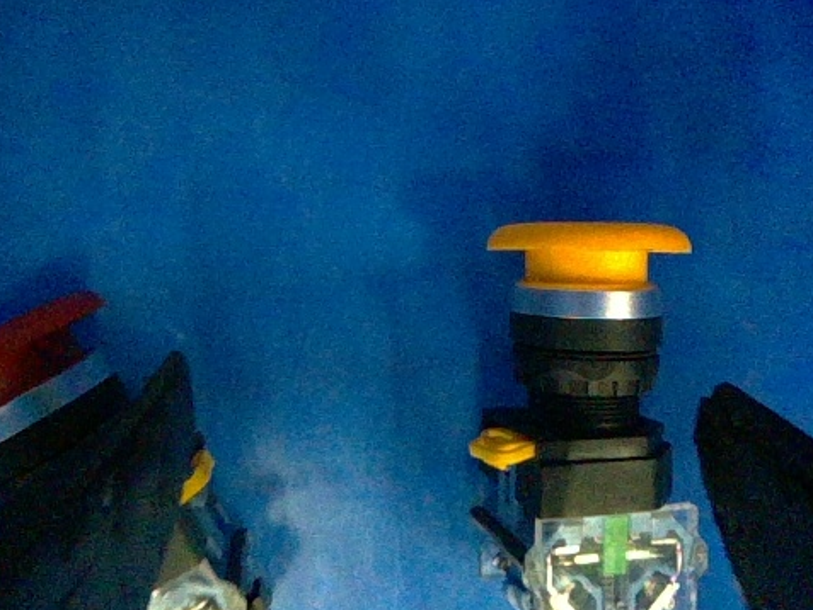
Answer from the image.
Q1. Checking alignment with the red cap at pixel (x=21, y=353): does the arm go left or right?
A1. Relative to the end effector, the red cap at pixel (x=21, y=353) falls on the left.

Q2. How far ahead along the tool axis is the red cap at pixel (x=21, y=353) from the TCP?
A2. Looking down the gripper's axis, the fingertips are behind the red cap at pixel (x=21, y=353) by 3.1 cm.

